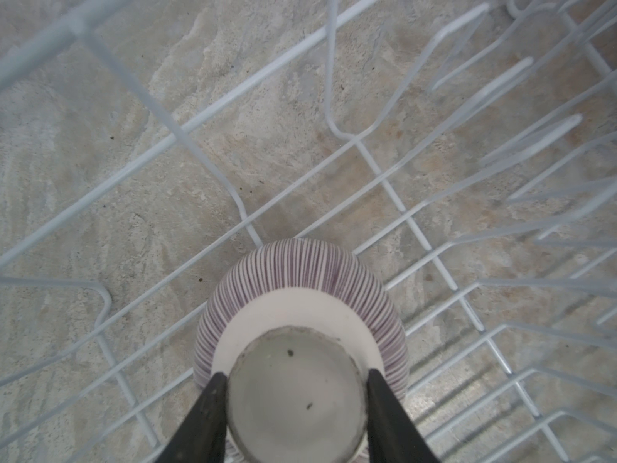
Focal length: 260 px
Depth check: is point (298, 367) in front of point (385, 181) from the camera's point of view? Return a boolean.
True
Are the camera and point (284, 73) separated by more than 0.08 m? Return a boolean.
True
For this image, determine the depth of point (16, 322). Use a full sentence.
Point (16, 322) lies at roughly 0.169 m from the camera.
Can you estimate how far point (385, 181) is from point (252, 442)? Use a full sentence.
The Euclidean distance from point (252, 442) to point (385, 181) measures 0.136 m.
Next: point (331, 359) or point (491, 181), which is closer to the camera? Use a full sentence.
Of point (331, 359) and point (491, 181), the lower depth value goes to point (331, 359).
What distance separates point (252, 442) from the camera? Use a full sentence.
Point (252, 442) has a depth from the camera of 0.086 m.
